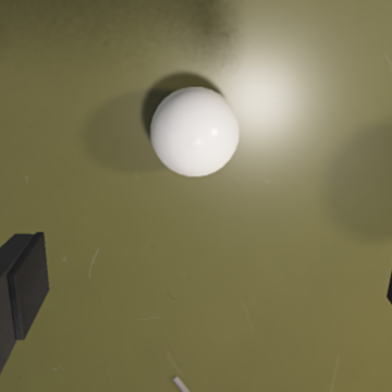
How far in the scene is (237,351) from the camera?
0.401 m

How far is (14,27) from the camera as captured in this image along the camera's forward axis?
12.06 inches

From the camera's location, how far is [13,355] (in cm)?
40.1

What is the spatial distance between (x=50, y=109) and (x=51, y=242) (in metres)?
0.103

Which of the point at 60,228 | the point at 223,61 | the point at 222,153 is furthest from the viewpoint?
the point at 60,228

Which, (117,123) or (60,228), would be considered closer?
(117,123)

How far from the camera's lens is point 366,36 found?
31.1cm

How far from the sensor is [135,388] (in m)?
0.414

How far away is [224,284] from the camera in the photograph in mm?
377

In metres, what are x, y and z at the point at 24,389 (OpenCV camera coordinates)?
(-0.152, 0.171, 0.414)

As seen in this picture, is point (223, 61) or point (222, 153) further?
point (223, 61)

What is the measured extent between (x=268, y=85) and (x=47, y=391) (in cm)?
32.1

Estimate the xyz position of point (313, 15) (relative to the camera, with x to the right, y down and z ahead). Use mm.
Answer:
(76, -116, 306)

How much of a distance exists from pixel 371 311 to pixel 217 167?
0.634 ft

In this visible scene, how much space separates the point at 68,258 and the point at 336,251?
209 mm

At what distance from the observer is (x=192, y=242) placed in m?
0.364

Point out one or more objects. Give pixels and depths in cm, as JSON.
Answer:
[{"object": "ball", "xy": [194, 131], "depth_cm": 27.5}]

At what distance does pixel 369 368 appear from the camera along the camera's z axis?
40.8cm
